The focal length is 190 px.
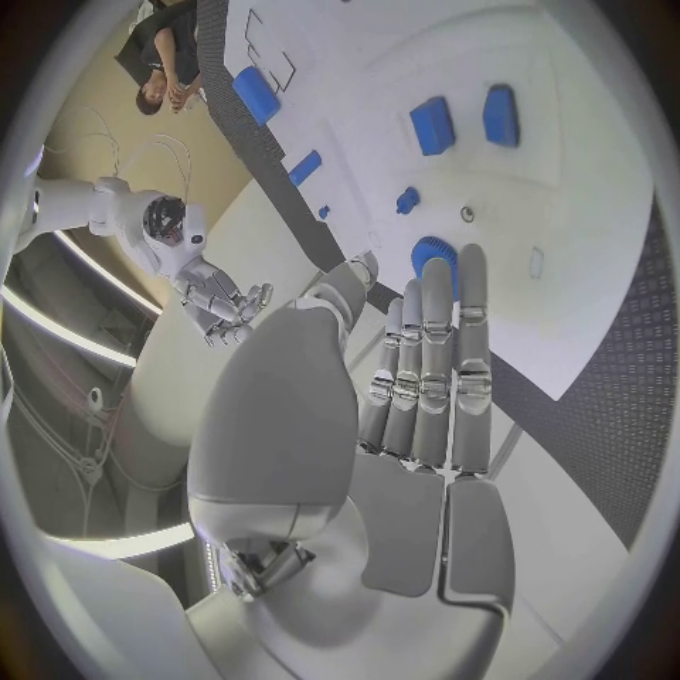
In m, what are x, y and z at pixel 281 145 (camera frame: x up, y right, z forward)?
(0.242, -0.096, 0.229)

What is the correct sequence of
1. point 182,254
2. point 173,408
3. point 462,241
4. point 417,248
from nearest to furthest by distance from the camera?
point 462,241
point 417,248
point 182,254
point 173,408

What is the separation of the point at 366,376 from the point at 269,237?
3.074 ft

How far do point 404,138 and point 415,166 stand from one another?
0.76 inches

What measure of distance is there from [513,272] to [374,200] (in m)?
0.14

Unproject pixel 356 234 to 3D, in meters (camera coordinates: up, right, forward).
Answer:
(0.126, 0.019, 0.266)

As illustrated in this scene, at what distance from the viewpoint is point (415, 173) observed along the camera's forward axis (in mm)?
121

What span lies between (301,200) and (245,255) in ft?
3.08

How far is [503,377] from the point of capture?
0.19 meters

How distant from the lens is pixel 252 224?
106.4cm

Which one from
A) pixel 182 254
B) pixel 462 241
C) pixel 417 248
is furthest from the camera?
pixel 182 254

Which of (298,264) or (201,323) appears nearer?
(201,323)

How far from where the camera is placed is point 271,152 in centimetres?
29.1

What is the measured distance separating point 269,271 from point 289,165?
1.09 m

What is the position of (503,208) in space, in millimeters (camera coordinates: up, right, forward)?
(66, 99, 84)

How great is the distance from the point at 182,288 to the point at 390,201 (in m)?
0.26

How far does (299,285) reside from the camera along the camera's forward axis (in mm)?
1376

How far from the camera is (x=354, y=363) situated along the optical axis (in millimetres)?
1180

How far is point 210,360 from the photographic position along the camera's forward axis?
45.92 inches

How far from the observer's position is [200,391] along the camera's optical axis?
1193 mm

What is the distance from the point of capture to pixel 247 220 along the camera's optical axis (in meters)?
1.04

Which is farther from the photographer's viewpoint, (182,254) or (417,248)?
(182,254)

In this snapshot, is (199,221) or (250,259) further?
(250,259)
